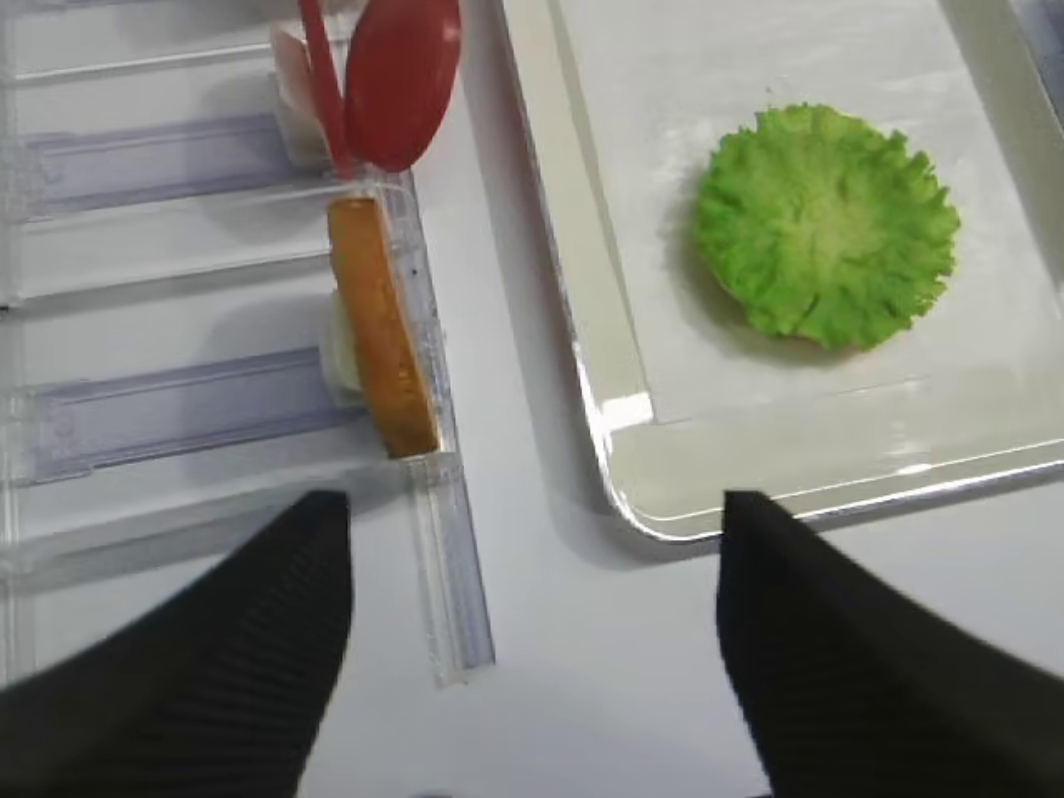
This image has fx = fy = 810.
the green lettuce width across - 11 cm
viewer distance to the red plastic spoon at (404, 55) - 33 cm
